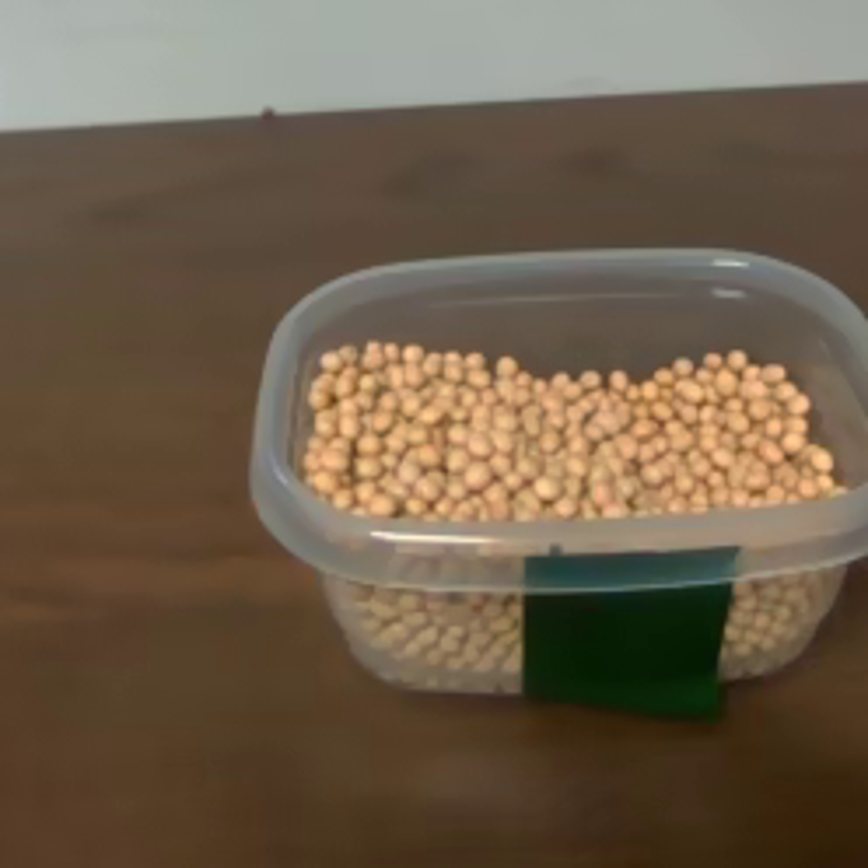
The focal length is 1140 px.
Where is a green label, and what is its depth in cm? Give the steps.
Location: (617, 642)
Edges: (527, 625), (722, 635)
Span in pixels = √((722 − 527)² + (635 − 625)²) = 195 px
True span ≈ 4.7 cm
Depth = focal length × true span / span in pixels = 1140 × 4.7 / 195 = 27.5 cm
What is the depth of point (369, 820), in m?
0.27
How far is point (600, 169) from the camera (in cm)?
54.8
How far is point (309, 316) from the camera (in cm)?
31.7
